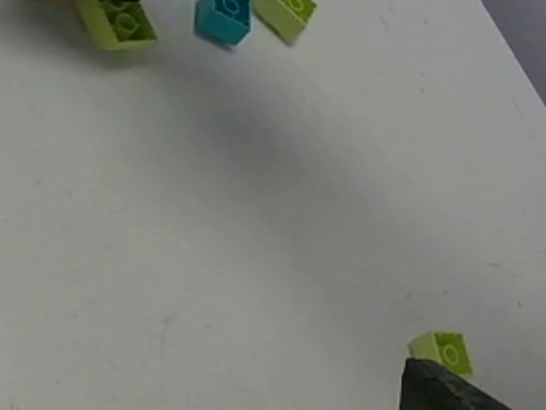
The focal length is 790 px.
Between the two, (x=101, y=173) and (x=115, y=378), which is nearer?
(x=115, y=378)

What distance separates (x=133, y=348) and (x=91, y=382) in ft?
0.104

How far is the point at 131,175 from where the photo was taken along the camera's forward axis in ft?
1.491

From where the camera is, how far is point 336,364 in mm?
485

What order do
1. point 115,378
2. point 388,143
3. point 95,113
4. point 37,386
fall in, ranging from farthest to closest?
point 388,143 → point 95,113 → point 115,378 → point 37,386

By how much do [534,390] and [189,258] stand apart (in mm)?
307

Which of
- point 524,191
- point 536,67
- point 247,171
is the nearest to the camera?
point 247,171

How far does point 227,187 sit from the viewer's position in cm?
49.7

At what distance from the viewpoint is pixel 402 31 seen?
28.24 inches

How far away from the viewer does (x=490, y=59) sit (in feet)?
2.608

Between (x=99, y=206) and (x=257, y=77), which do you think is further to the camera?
(x=257, y=77)

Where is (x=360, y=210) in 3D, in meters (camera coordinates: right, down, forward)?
(0.061, 0.004, 0.568)

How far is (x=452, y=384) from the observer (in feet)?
0.410

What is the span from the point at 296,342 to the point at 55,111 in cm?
19.5

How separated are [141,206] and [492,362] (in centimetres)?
29.5

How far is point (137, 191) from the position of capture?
0.451 m

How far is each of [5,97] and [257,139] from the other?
0.175 metres

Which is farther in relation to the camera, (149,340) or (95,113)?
(95,113)

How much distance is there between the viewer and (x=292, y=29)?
59.5cm

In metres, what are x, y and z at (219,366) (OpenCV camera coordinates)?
(-0.030, 0.089, 0.430)

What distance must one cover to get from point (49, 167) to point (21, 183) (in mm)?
21

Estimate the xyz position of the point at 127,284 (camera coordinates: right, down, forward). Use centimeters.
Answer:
(-7.8, 4.3, 41.8)

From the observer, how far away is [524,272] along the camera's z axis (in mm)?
664
